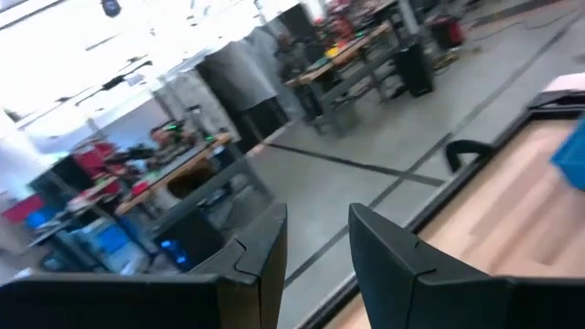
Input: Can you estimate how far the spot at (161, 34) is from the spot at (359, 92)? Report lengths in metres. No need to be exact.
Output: 2.8
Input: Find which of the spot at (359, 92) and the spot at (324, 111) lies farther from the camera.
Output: spot at (359, 92)
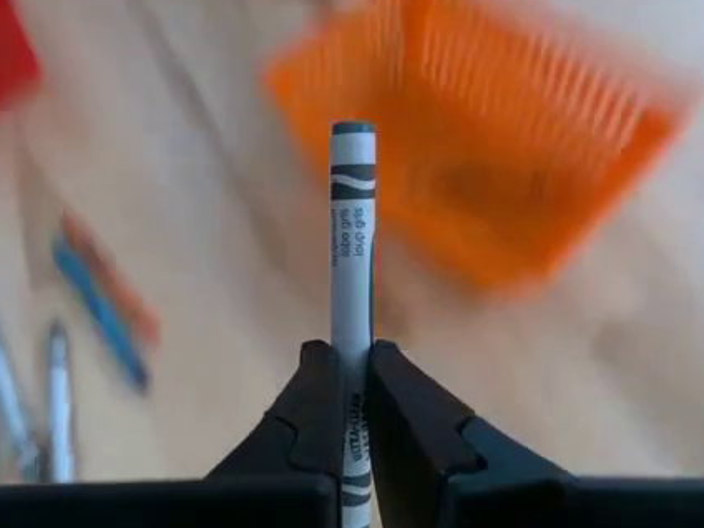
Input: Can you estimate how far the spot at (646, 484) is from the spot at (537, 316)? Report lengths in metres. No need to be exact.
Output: 0.2
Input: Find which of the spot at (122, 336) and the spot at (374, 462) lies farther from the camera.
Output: spot at (122, 336)
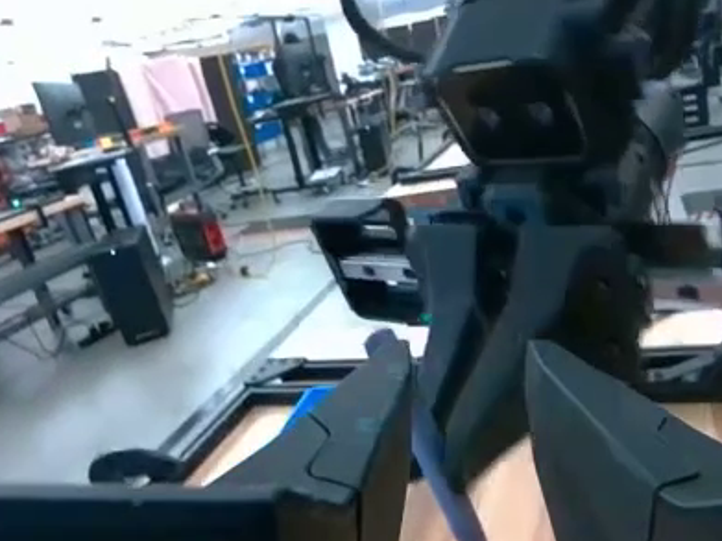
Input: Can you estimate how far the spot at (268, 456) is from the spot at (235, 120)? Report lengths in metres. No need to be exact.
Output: 5.4
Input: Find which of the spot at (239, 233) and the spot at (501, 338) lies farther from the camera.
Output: spot at (239, 233)
